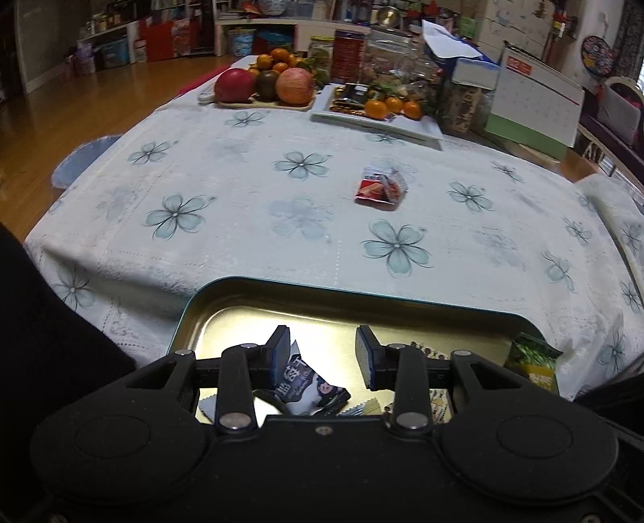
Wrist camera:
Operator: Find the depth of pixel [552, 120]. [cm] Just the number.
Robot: 48.5
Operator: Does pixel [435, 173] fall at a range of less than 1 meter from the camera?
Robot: yes
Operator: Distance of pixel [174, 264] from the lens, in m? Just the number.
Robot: 0.269
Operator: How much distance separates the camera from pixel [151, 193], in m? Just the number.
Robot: 0.334
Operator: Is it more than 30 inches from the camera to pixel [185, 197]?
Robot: no
